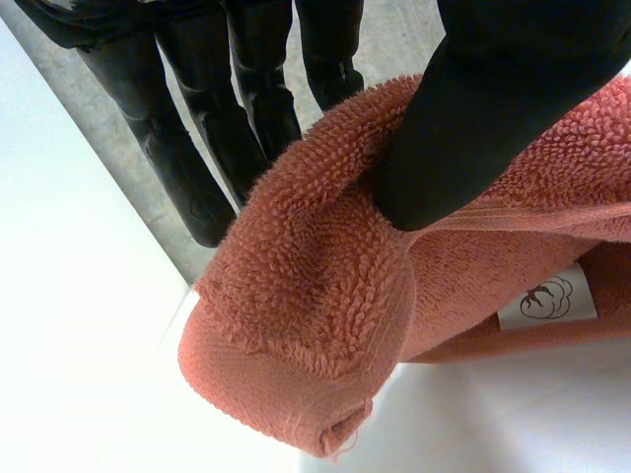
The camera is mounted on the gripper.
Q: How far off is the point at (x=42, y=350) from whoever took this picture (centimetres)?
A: Approximately 39.9 cm
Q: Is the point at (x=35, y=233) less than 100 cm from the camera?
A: Yes
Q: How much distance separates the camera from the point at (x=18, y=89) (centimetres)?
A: Approximately 54.3 cm
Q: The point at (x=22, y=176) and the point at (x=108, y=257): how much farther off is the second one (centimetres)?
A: Approximately 7.7 cm
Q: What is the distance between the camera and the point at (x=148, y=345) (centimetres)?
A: Approximately 54.2 cm
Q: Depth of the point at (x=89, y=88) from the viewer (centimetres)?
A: Approximately 62.9 cm
